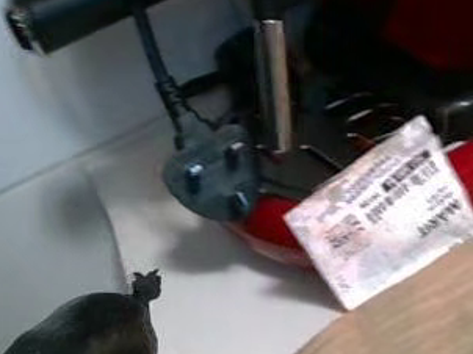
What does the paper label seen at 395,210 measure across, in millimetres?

71 mm.

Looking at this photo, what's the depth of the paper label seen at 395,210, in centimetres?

26.4 cm.

